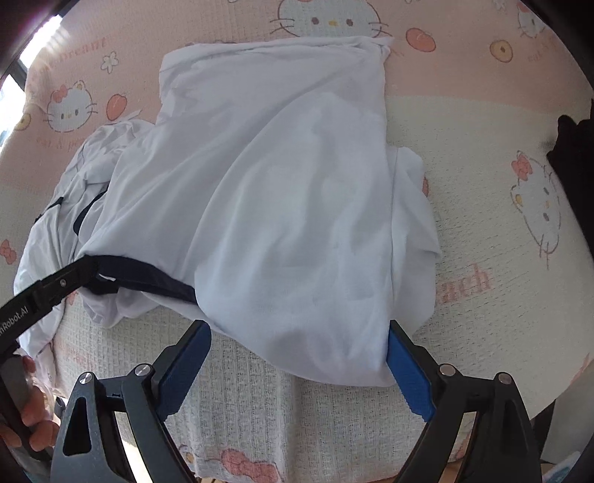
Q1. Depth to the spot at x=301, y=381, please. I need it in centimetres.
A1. 13.3

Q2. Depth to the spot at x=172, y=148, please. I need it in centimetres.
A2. 18.2

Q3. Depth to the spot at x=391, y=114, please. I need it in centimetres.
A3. 19.2

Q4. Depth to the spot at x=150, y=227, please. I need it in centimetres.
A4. 14.7

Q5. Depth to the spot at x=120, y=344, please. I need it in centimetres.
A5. 15.9

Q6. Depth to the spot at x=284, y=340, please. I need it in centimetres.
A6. 11.1

